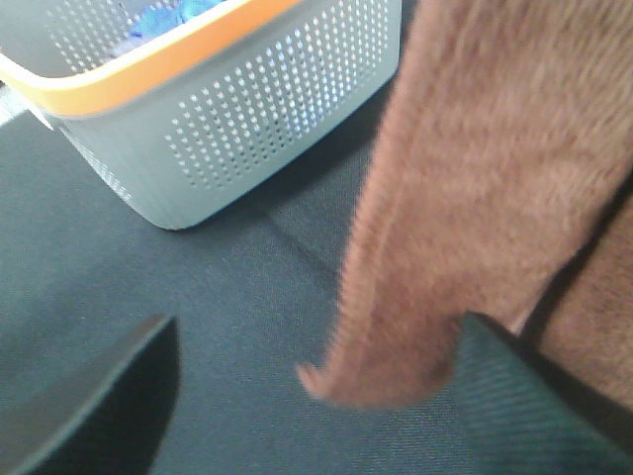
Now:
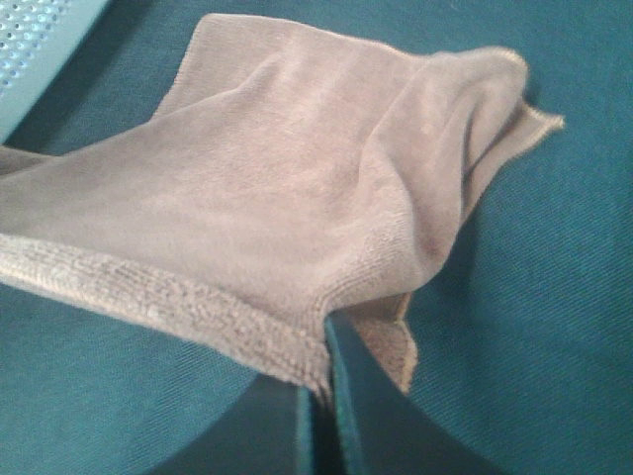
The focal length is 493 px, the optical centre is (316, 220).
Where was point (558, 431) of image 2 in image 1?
out of view
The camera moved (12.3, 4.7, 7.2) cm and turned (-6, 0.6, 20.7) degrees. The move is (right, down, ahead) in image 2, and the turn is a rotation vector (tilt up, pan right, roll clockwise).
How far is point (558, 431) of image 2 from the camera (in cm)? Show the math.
In image 1: out of view, so can't triangulate
Estimated depth ~ 21.5 cm
